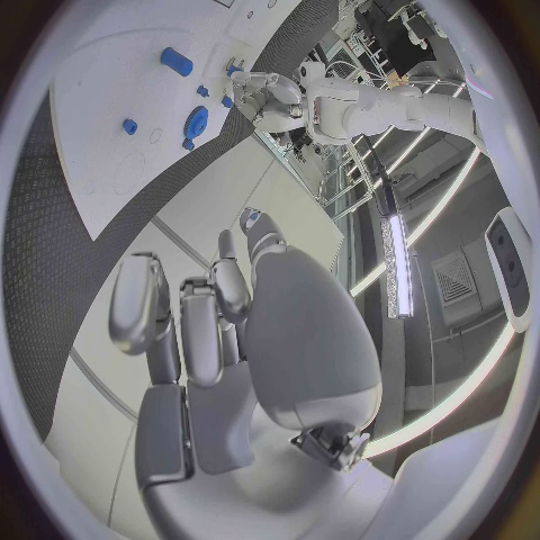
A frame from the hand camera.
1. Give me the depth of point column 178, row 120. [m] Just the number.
0.19
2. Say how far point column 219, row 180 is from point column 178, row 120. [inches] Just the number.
46
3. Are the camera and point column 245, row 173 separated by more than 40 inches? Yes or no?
yes
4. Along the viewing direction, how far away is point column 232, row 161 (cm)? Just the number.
125
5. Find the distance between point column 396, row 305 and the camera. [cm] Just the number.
45
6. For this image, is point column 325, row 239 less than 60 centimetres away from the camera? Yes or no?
no
